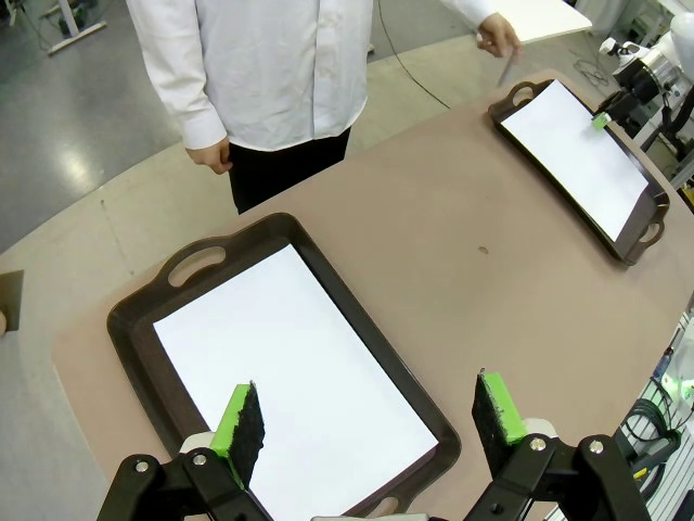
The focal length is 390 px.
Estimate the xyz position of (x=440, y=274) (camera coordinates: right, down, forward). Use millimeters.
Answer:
(132, 13, 531)

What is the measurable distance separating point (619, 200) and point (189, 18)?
2.652ft

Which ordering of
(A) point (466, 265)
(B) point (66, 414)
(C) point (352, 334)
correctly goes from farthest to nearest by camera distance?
(B) point (66, 414), (A) point (466, 265), (C) point (352, 334)

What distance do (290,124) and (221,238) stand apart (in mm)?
288

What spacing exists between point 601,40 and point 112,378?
3.92 metres

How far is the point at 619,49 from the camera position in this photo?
548 millimetres

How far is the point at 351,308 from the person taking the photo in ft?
1.57

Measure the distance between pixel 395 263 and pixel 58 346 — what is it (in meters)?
0.49

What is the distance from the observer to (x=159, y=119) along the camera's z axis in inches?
66.01

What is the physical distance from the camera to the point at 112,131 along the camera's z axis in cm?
163.5

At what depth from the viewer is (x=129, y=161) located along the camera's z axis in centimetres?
157.2

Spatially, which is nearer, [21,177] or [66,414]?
[66,414]

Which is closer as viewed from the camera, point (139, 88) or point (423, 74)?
point (139, 88)

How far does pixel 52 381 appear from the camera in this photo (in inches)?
45.96

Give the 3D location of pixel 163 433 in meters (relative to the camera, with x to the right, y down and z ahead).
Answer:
(-0.210, 0.194, 0.389)

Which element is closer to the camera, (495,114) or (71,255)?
(495,114)

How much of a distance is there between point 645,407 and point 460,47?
240.4 centimetres

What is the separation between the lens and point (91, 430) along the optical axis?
0.40 m

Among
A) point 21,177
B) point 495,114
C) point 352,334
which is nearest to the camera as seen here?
point 352,334

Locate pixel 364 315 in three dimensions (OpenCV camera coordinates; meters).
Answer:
(0.024, 0.061, 0.471)

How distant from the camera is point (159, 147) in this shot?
5.281 ft

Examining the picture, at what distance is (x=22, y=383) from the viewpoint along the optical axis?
44.81 inches

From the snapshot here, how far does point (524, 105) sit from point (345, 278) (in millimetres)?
532
